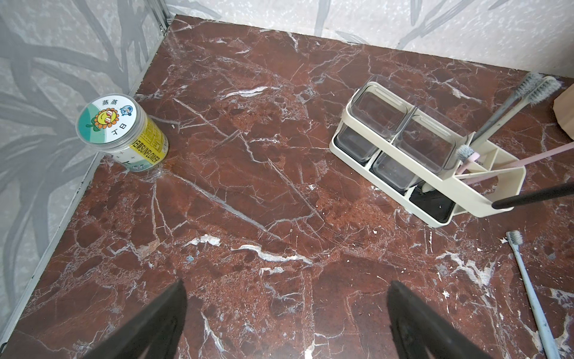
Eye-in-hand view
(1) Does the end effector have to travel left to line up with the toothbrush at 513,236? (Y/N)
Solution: N
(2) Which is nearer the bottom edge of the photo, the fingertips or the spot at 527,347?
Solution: the spot at 527,347
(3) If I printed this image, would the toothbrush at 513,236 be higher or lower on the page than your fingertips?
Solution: higher
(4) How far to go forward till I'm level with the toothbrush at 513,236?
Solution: 0.190m
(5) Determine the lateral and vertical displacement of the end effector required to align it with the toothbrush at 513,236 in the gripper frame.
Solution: right by 0.373m and down by 0.139m
